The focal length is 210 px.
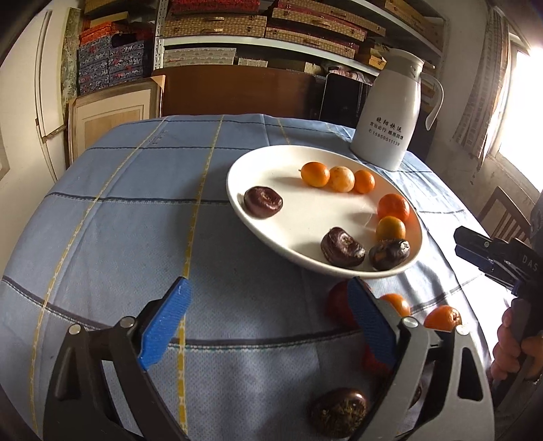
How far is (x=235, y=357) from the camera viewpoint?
0.417 ft

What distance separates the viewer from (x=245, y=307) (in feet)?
0.525

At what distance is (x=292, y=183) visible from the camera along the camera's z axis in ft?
0.962

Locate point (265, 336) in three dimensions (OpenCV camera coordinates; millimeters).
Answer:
(-2, 87, 144)

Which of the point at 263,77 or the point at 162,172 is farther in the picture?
the point at 263,77

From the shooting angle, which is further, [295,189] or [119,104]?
[119,104]

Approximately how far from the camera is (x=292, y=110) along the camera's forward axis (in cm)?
105.4

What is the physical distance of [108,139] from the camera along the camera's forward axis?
0.353 m

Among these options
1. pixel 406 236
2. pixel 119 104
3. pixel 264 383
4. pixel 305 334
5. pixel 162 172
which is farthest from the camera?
pixel 119 104

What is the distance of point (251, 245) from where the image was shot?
0.208 meters

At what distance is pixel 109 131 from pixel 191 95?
2.223 feet

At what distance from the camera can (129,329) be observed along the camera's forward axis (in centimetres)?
6.1

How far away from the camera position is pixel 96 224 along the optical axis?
18.8 cm

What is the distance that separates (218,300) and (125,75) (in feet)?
4.422

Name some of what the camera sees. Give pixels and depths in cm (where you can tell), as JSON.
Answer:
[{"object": "tall white jug", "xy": [390, 112], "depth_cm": 34.7}, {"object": "white plate", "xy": [237, 163], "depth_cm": 25.2}, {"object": "dark fruit", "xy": [339, 411]}, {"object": "red fruit", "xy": [335, 301], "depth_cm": 15.1}]

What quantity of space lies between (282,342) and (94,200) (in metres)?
0.290

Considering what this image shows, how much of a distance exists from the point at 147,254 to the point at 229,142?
0.938 ft

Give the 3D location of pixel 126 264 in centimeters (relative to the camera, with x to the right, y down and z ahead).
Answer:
(-13.7, 3.9, 16.6)
